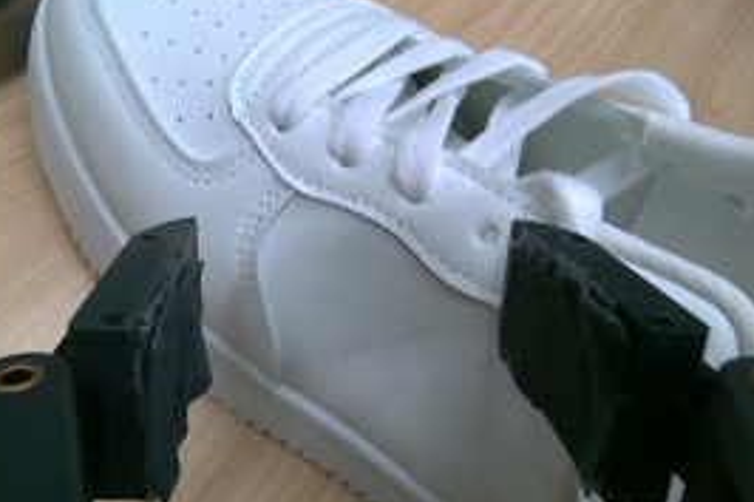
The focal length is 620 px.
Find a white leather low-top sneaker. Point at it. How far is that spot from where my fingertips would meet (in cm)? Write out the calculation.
Where the fingertips would meet: at (347, 269), depth: about 11.2 cm
White leather low-top sneaker: at (253, 106), depth: about 13.6 cm
Ahead = object depth - fingertip depth = 13.6 - 11.2 = 2.4 cm
Right of the fingertips: about -1.8 cm
Down from the fingertips: about -3.6 cm
Straight-line distance = sqrt(ahead^2 + right^2 + down^2) = sqrt(2.4^2 + (-1.8)^2 + (-3.6)^2) = 4.7 cm
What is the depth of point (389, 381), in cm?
13.1
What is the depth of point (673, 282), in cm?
8.6
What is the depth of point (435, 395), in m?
0.126
